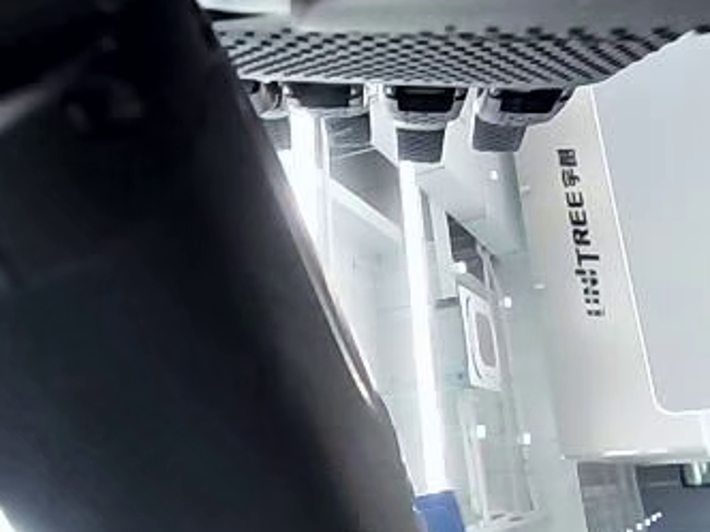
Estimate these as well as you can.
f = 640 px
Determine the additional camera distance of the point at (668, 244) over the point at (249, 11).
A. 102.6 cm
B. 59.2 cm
A. 102.6 cm
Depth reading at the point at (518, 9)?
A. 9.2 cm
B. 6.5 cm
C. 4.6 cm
B. 6.5 cm
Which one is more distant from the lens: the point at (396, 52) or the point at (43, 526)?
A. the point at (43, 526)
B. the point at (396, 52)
B. the point at (396, 52)
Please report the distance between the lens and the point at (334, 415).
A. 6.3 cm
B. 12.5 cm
A. 6.3 cm
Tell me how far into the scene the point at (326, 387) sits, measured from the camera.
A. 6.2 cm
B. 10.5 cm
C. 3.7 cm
A. 6.2 cm
